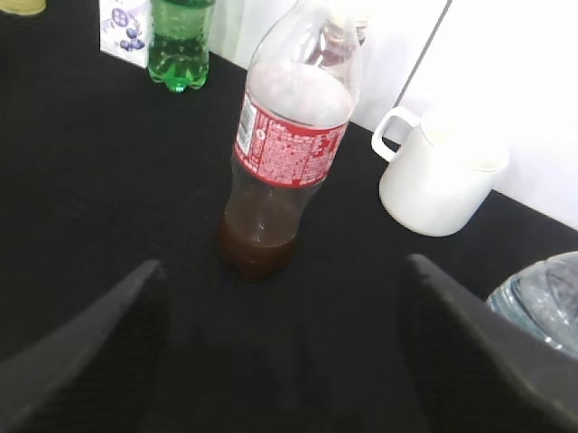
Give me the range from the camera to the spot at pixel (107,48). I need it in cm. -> Looks like 48.1 centimeters.
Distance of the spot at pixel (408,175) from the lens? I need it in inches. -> 15.5 inches or so.
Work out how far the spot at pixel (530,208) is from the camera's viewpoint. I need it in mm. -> 464 millimeters or so.
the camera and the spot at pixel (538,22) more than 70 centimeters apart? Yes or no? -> No
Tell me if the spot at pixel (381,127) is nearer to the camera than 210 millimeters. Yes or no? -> No
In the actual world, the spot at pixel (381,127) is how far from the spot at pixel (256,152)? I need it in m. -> Estimated: 0.234 meters.
